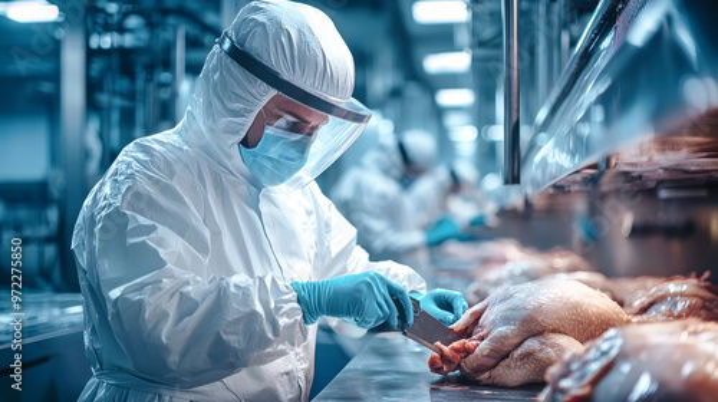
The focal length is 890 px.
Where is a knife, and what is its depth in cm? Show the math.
Position in the image: (425, 328)
Endpoints: (394, 300), (450, 343)
Size in the image = sqrt((450 - 394)^2 + (343 - 300)^2) = 71 px
True size: about 12.4 cm
Depth = focal length * true size / size in the image = 890 * 12.4 / 71 = 155.4 cm
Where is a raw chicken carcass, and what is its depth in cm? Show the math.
Position in the image: (526, 330)
Endpoints: (430, 365), (612, 300)
Size in the image = sqrt((612 - 430)^2 + (365 - 300)^2) = 193 px
True size: about 32.7 cm
Depth = focal length * true size / size in the image = 890 * 32.7 / 193 = 150.8 cm
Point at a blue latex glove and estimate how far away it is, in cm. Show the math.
Position in the image: (355, 300)
Endpoints: (297, 295), (411, 306)
Size in the image = sqrt((411 - 297)^2 + (306 - 295)^2) = 115 px
True size: about 18.8 cm
Depth = focal length * true size / size in the image = 890 * 18.8 / 115 = 145.5 cm
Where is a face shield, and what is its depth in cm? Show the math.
Position in the image: (303, 122)
Endpoints: (226, 33), (335, 160)
Size in the image = sqrt((335 - 226)^2 + (160 - 33)^2) = 167 px
True size: about 30.9 cm
Depth = focal length * true size / size in the image = 890 * 30.9 / 167 = 164.7 cm
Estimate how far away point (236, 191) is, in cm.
166.4
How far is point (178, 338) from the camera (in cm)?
135.6
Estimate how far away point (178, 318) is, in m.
1.368
